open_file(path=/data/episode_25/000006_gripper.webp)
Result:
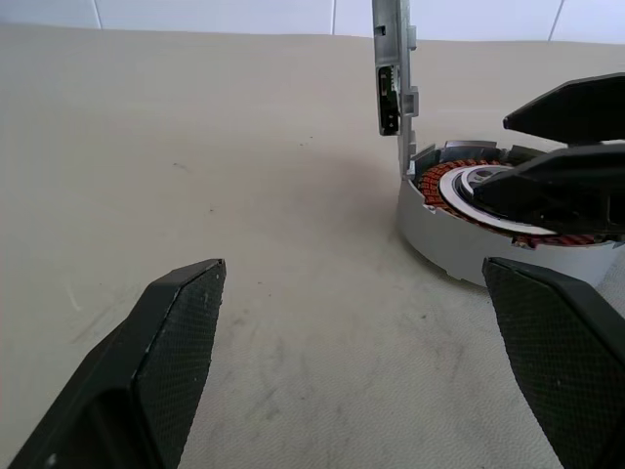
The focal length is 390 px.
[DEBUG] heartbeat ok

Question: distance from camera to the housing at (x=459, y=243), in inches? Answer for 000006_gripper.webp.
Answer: Approximately 5.8 inches.

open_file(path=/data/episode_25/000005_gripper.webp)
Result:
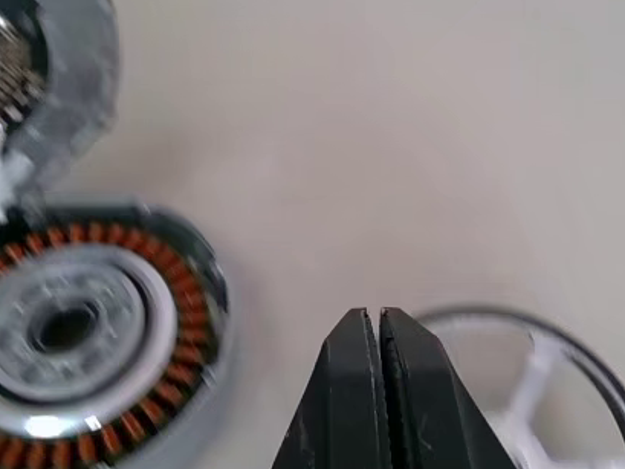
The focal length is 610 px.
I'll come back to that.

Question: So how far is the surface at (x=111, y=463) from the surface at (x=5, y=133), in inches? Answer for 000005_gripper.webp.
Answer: 3.8 inches or so.

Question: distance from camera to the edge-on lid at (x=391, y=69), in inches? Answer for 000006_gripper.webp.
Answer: I'd say 5.3 inches.

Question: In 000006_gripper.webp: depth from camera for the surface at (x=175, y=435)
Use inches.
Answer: About 2.7 inches from the camera.

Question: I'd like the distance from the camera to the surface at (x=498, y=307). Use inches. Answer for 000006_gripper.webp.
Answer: It's about 3.7 inches away.

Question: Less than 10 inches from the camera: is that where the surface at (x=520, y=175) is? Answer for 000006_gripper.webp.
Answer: Yes

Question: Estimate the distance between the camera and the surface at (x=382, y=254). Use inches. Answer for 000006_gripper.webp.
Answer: The surface at (x=382, y=254) sits about 6.8 inches away.

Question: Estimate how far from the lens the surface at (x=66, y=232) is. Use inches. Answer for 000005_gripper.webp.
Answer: 7.3 inches.

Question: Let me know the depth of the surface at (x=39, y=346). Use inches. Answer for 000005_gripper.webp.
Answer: I'd estimate 6.3 inches.

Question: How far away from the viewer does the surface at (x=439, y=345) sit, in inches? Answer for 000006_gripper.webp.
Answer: The surface at (x=439, y=345) sits about 5.3 inches away.

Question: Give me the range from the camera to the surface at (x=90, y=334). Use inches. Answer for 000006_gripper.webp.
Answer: About 5.1 inches.

